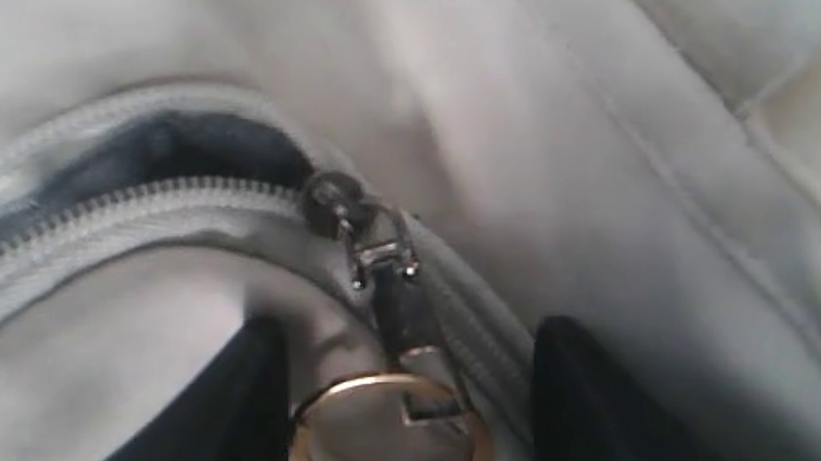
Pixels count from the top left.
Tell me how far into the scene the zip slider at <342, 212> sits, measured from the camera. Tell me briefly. 11.3 centimeters or so.
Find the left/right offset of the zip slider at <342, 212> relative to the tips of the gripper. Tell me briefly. Just about 0.9 centimeters left.
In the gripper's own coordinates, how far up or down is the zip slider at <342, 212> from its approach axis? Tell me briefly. Should be 2.5 centimeters up.
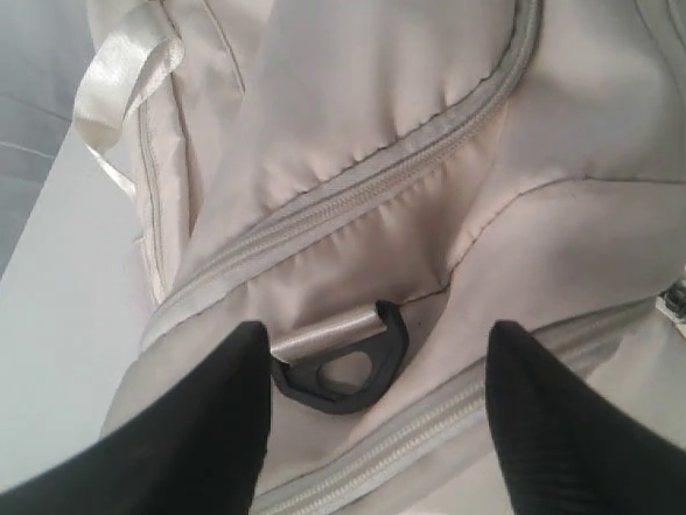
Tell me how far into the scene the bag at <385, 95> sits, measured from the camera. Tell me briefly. 18.8 centimeters or so.
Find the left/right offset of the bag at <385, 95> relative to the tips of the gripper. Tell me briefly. Just about 0.3 centimeters right.
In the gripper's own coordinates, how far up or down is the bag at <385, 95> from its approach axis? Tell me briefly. Should be 4.1 centimeters up.
